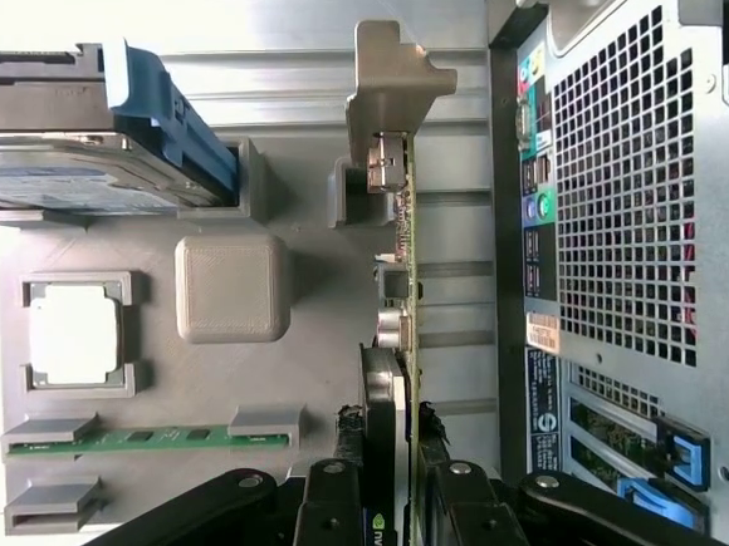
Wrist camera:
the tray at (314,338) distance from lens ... 27.2cm
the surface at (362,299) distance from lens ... 27.5cm
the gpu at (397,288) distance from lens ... 14.7cm
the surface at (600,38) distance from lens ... 18.9cm
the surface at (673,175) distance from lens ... 15.2cm
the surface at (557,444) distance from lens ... 26.8cm
